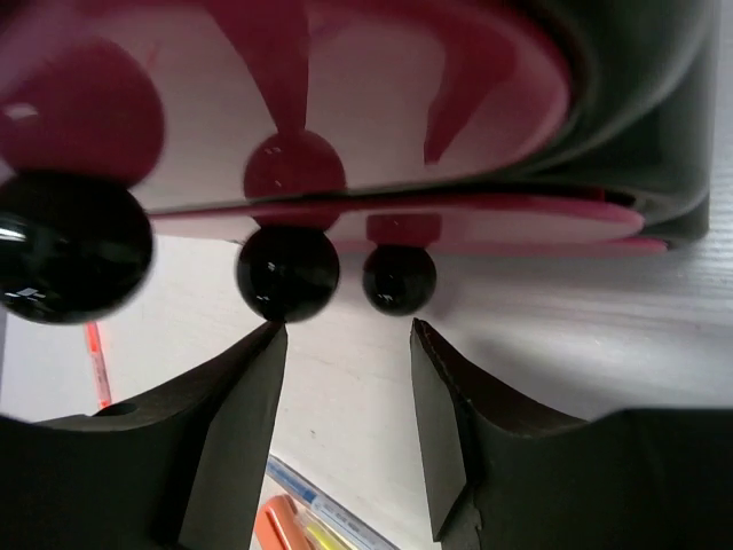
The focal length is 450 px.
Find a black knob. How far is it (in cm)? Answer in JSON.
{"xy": [289, 269], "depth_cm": 12.1}
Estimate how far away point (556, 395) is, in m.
0.172
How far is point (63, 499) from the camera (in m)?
0.046
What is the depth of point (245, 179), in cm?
8.3
